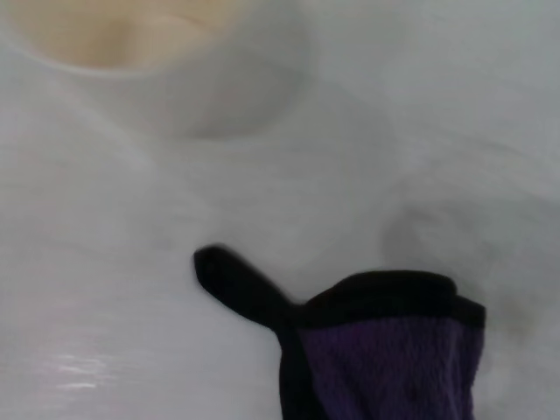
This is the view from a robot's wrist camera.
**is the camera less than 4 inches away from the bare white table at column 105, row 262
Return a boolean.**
False

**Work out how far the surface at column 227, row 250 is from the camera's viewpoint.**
8.6 inches

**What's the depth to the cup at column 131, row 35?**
8.8 inches

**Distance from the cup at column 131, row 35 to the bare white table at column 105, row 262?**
3.7 inches

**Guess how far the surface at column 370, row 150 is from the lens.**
8.8 inches

